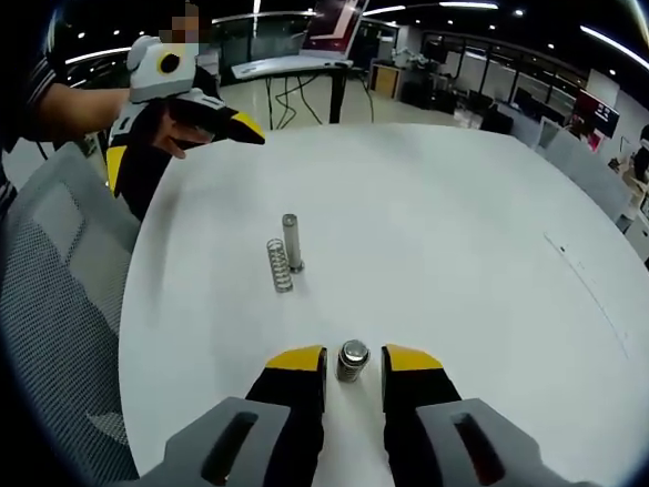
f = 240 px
- How much farther from the viewer is the spot at pixel (487, 280) than the spot at pixel (221, 381), in cm?
- Roughly 6.2 cm.
- I'd like the distance from the camera to the spot at pixel (297, 277). (Unit: cm)
- Roughly 20.5 cm.
- camera-to-spot at pixel (516, 95) minus camera-to-spot at pixel (483, 266), in cm?
- Roughly 255.2 cm.
- how far away is the spot at pixel (378, 415) from the camera in this shot
(Unit: cm)
- Roughly 12.4 cm.
- Quick one: depth of the spot at pixel (507, 104), in cm?
- Roughly 288.3 cm.
